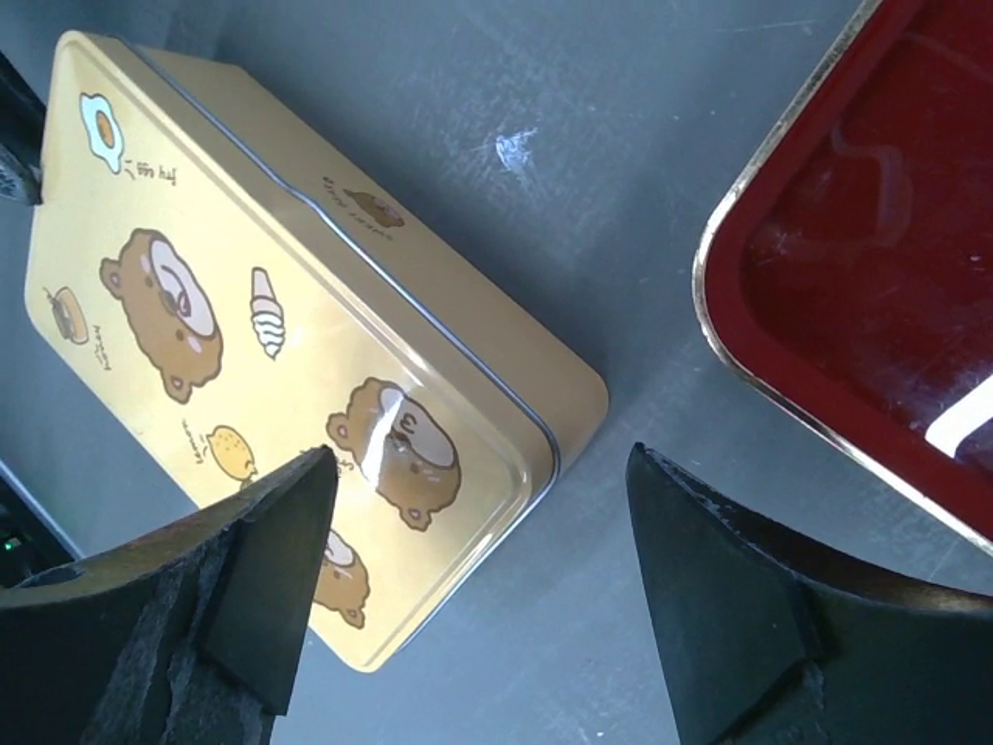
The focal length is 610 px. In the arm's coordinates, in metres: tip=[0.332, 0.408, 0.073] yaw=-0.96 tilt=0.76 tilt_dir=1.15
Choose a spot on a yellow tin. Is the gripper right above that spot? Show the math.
Yellow tin: pixel (242, 295)
Where the gripper would land: (481, 460)
Error right in the image ≈ -0.073 m
Error up in the image ≈ 0.037 m
Image right, in the arm's axes = (cos(yaw), sin(yaw)) = (cos(-0.96), sin(-0.96)) = (0.574, -0.819)
Image up, in the arm's axes = (-sin(yaw), cos(yaw)) = (0.819, 0.574)
Move = error right × image right + error up × image up = -0.073 × (0.574, -0.819) + 0.037 × (0.819, 0.574) = (-0.012, 0.081) m
Goal = tip + move = (0.332, 0.408) + (-0.012, 0.081) = (0.320, 0.489) m
Distance to move = √((-0.012)² + 0.081²) = 0.082 m
Lined up (within 0.02 m)? 0.082 ≥ 0.02, so no
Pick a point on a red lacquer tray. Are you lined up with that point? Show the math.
Red lacquer tray: pixel (843, 278)
Where the gripper would land: (481, 460)
Error right in the image ≈ 0.076 m
Error up in the image ≈ 0.044 m
Image right, in the arm's axes = (cos(yaw), sin(yaw)) = (cos(-0.96), sin(-0.96)) = (0.574, -0.819)
Image up, in the arm's axes = (-sin(yaw), cos(yaw)) = (0.819, 0.574)
Move = error right × image right + error up × image up = 0.076 × (0.574, -0.819) + 0.044 × (0.819, 0.574) = (0.080, -0.037) m
Goal = tip + move = (0.332, 0.408) + (0.080, -0.037) = (0.412, 0.371) m
Distance to move = √(0.080² + (-0.037)²) = 0.088 m
Lined up (within 0.02 m)? 0.088 ≥ 0.02, so no
